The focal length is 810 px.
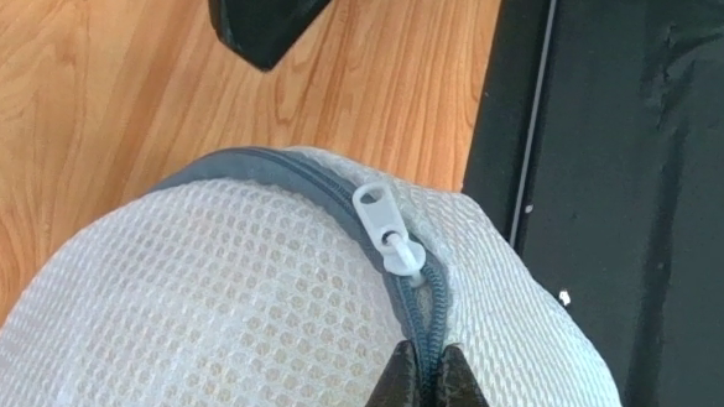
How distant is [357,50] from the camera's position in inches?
13.20

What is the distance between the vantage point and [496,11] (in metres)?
0.347

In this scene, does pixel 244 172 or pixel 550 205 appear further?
pixel 550 205

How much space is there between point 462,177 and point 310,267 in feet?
0.524

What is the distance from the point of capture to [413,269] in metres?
0.151

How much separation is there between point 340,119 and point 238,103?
1.58 inches

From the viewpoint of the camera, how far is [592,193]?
31.9 cm

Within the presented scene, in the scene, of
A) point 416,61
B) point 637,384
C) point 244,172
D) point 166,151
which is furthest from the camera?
point 416,61

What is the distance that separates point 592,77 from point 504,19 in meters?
0.045

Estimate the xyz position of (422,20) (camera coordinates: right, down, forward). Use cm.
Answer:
(2.6, -7.6, 34.2)

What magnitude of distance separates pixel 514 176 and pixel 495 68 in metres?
0.048

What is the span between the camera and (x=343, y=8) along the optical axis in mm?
341

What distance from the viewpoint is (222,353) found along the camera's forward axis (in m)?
0.168

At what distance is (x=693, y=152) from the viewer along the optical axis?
0.327m

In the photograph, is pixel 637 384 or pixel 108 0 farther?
pixel 108 0

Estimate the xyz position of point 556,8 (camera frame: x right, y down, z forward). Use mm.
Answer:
(85, -85, 349)

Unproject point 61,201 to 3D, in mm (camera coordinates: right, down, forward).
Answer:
(-109, 0, 305)

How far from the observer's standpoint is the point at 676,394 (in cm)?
29.3

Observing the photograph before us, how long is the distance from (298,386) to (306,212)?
0.041 metres

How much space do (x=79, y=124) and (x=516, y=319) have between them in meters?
0.211

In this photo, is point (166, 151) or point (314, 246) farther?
point (166, 151)

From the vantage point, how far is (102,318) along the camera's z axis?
7.44 inches

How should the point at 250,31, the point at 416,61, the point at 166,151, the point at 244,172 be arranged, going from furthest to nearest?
the point at 416,61 > the point at 166,151 > the point at 244,172 > the point at 250,31
